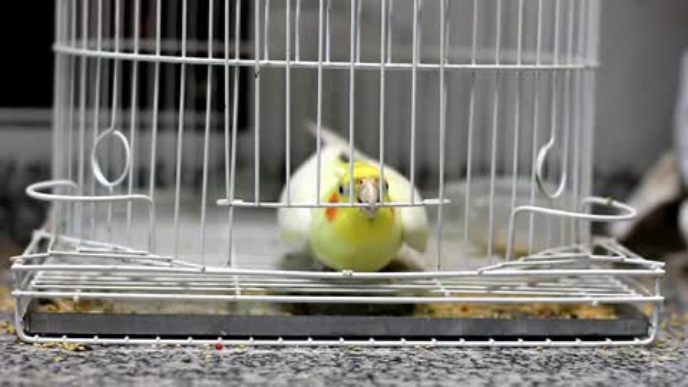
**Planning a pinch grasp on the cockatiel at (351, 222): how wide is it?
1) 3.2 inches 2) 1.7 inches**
1

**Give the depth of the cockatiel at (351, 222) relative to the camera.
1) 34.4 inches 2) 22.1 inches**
1

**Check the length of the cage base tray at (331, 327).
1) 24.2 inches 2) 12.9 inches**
2

